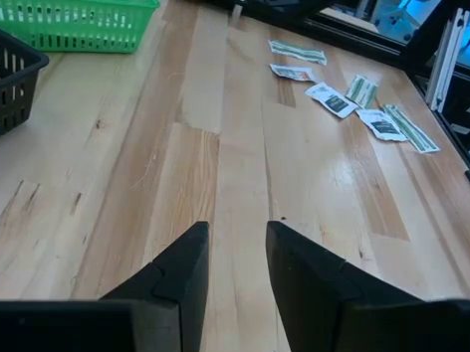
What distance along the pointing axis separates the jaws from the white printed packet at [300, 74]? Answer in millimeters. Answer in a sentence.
The axial distance from the jaws to the white printed packet at [300, 74] is 354 millimeters.
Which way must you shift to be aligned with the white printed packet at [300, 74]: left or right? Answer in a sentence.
To line up with the white printed packet at [300, 74], the gripper must shift right.
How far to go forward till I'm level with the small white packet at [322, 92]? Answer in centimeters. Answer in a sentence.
The fingertips would come level with the small white packet at [322, 92] after a forward move of 32.8 centimeters.
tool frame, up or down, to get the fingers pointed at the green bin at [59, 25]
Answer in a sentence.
In the gripper's frame, pointing straight at the green bin at [59, 25] requires the gripper to move up.
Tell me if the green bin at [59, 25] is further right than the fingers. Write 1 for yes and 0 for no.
0
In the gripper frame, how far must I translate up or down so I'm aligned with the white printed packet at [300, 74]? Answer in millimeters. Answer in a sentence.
In the gripper's frame, the vertical correction needed to align with the white printed packet at [300, 74] is 45 millimeters up.
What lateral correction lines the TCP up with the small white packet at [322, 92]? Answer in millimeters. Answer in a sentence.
Centering the tool tip on the small white packet at [322, 92] calls for a sideways translation of 131 millimeters right.
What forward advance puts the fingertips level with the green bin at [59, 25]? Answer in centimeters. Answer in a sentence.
Projected onto the approach axis, the distance from the fingertips to the green bin at [59, 25] comes to 21.9 centimeters.
